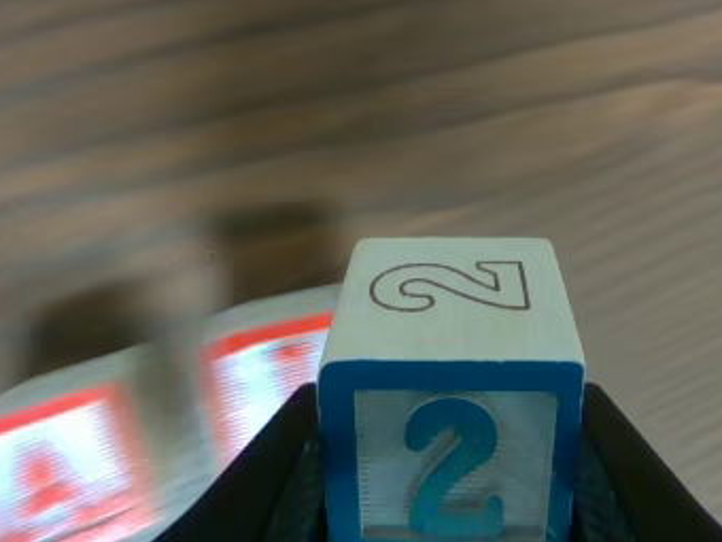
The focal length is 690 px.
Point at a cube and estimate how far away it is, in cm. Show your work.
Pixel: (453, 356)
Opposite edges: (319, 396), (582, 396)
Size in pixels = 582 − 319 = 263 px
Real size ≈ 2.9 cm
Distance = focal length × real size / size in pixels = 690 × 2.9 / 263 = 7.6 cm
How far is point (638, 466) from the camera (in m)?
0.069
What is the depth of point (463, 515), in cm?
8.1
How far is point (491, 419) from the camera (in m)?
0.078
